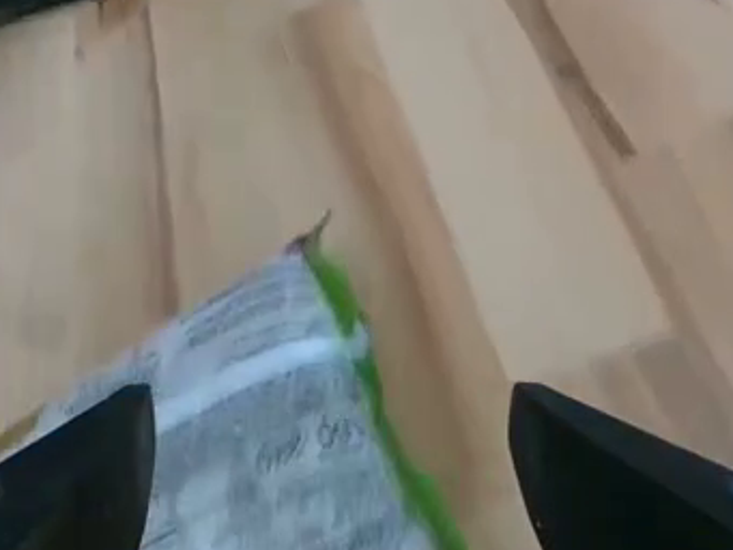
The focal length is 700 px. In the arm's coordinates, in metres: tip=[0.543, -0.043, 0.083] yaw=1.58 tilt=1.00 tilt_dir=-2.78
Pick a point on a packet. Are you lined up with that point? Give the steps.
Packet: pixel (269, 467)
Where the gripper would land if lowered vertically: (471, 515)
Error right in the image ≈ -0.040 m
Error up in the image ≈ 0.009 m
Image right, in the arm's axes = (cos(yaw), sin(yaw)) = (cos(1.58), sin(1.58)) = (-0.009, 1.000)
Image up, in the arm's axes = (-sin(yaw), cos(yaw)) = (-1.000, -0.009)
Move = error right * image right + error up * image up = -0.040 * (-0.009, 1.000) + 0.009 * (-1.000, -0.009) = (-0.009, -0.040) m
Target = tip + move = (0.543, -0.043) + (-0.009, -0.040) = (0.534, -0.083) m
Distance to move = sqrt((-0.009)^2 + (-0.040)^2) = 0.041 m
Lined up (within 0.02 m)? 0.041 >= 0.02, so no
